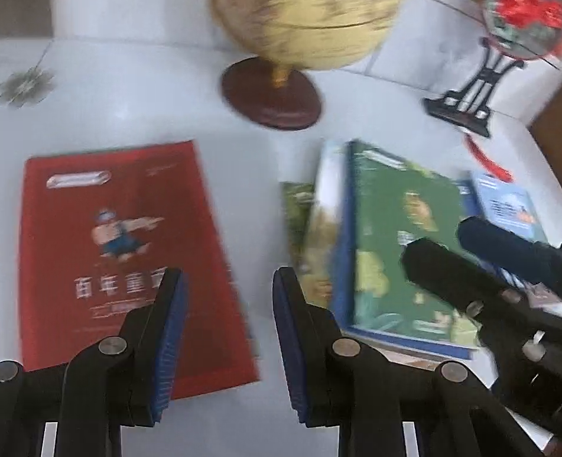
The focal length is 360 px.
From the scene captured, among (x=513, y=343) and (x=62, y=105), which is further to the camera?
(x=62, y=105)

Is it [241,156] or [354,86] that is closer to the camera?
[241,156]

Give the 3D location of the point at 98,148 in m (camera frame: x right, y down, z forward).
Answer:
(-0.185, -0.080, 0.331)

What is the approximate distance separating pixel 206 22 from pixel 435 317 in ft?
1.526

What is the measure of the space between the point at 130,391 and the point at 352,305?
0.806 feet

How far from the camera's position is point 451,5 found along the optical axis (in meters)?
0.464

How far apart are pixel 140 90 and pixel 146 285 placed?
0.259 meters

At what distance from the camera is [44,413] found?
60mm

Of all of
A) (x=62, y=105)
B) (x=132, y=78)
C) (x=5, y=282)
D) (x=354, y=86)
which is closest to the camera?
(x=5, y=282)

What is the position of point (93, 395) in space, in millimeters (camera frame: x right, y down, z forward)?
(-36, 35, 61)

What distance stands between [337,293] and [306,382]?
0.231 m

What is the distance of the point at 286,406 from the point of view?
26.6 cm

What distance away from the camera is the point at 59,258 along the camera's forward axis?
0.242 metres

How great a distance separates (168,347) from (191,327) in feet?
0.567

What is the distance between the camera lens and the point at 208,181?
1.159 ft

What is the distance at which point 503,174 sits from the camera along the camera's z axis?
1.805 ft

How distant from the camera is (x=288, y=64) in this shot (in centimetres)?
35.1

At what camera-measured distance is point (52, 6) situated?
0.355m

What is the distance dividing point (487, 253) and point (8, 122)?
447 mm

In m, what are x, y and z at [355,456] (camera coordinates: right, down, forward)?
(0.014, 0.040, 0.054)

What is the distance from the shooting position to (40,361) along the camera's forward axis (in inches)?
7.87

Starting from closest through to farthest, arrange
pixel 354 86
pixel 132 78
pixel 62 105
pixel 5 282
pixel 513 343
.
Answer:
pixel 513 343, pixel 5 282, pixel 62 105, pixel 132 78, pixel 354 86
